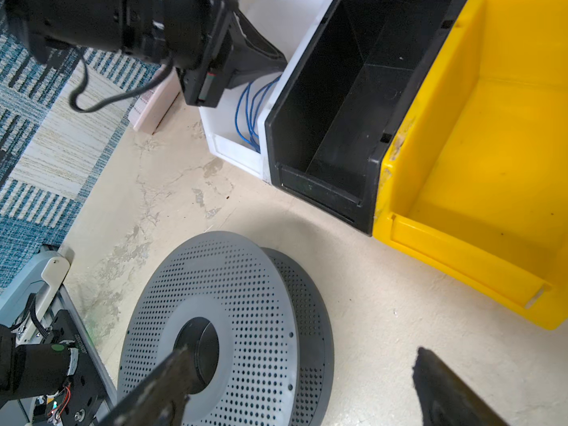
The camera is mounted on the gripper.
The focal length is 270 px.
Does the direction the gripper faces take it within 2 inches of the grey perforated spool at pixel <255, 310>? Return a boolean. False
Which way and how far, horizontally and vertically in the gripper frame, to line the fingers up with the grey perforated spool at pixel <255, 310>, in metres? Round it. Left 0.03 metres and down 0.07 metres.
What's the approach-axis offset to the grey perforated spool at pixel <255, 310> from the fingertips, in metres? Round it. 0.09 metres.
